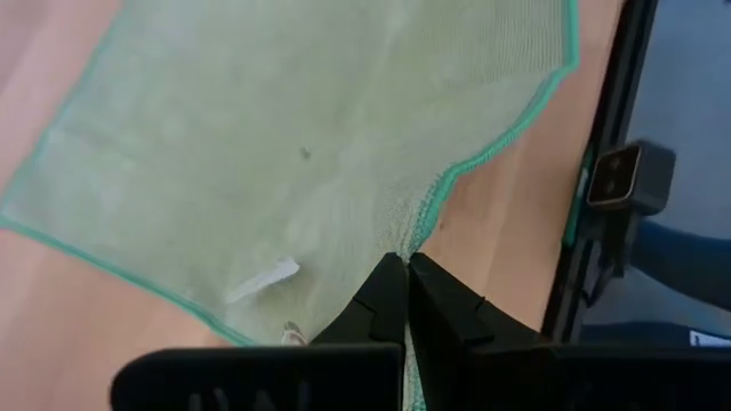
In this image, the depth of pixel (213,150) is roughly 0.297 m.
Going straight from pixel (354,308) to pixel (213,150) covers 0.266 m.
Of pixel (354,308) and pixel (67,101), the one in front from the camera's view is pixel (354,308).
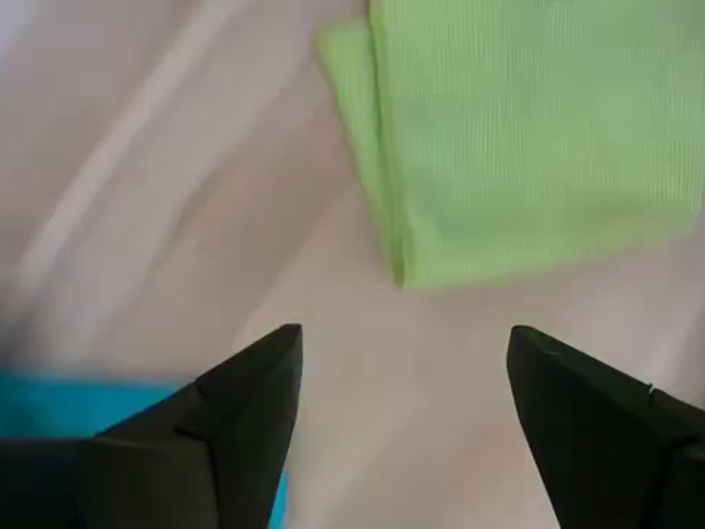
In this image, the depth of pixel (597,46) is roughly 0.224 m.
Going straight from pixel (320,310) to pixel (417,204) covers 0.068 m.
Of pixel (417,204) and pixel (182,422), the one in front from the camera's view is pixel (182,422).
